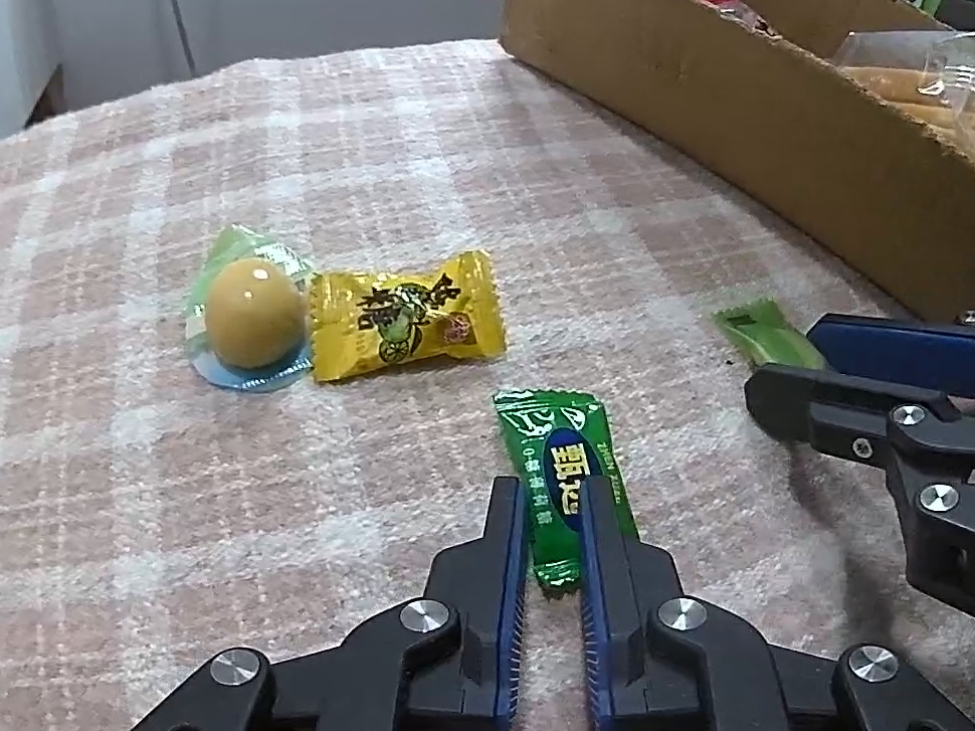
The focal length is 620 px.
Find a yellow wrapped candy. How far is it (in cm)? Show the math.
Location: (409, 317)
Endpoints: (309, 329), (499, 302)
Apparent size = sqrt((499 - 309)**2 + (329 - 302)**2) = 192 px
True size ~ 4.6 cm
Distance = focal length * true size / apparent size = 620 * 4.6 / 192 = 14.9 cm
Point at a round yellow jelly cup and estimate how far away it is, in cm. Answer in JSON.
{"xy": [250, 312], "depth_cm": 13.0}
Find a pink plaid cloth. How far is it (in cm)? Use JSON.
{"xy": [62, 452], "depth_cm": 11.1}
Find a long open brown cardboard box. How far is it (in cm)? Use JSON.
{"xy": [776, 141], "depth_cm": 18.1}
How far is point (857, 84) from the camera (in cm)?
14.7
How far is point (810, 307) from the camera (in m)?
0.178
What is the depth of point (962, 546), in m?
0.071
